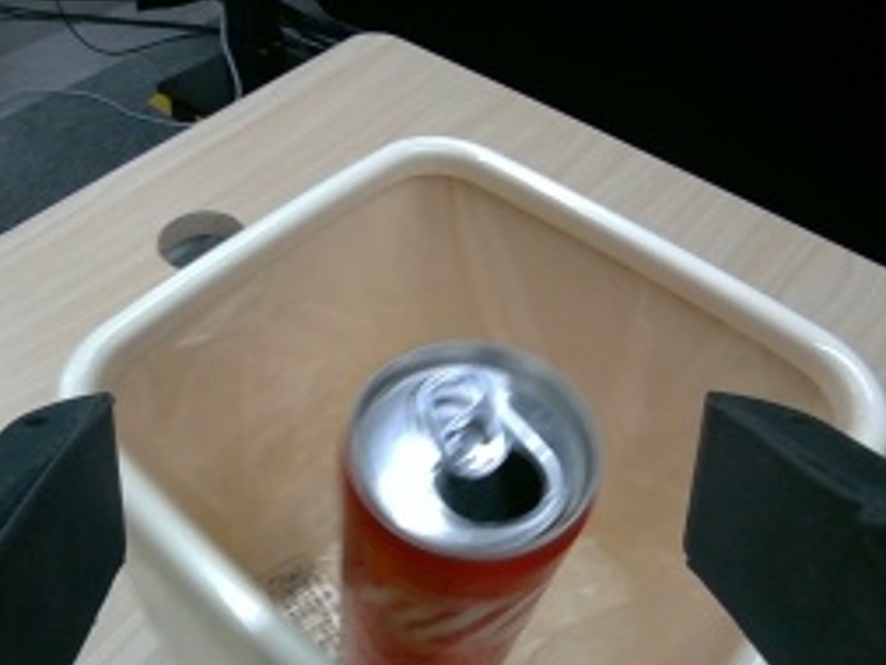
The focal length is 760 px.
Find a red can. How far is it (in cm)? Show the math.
Pixel: (460, 544)
Edge pixels: (344, 466), (544, 582)
Apparent span = √((544 - 344)² + (582 - 466)²) = 231 px
Actual span ≈ 5.0 cm
Depth = focal length × actual span / apparent span = 760 × 5.0 / 231 = 16.5 cm
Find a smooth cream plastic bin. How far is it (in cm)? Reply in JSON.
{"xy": [222, 603], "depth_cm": 14.4}
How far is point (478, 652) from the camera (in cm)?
19.4
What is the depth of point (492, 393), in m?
0.17
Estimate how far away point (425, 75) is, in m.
0.54
